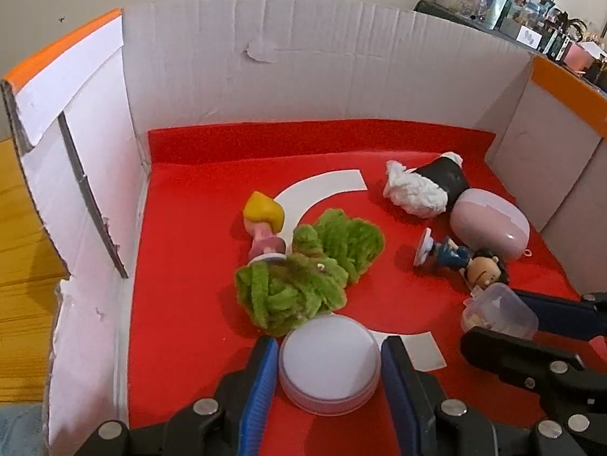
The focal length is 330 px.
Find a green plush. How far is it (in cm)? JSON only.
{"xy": [332, 250], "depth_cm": 14.1}
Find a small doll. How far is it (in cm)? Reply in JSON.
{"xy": [480, 267], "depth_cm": 15.7}
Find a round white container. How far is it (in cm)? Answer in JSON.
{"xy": [329, 360], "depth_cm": 11.7}
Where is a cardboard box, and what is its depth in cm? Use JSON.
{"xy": [576, 164], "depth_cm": 17.1}
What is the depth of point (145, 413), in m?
0.103
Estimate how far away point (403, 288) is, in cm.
16.1
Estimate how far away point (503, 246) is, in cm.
16.6
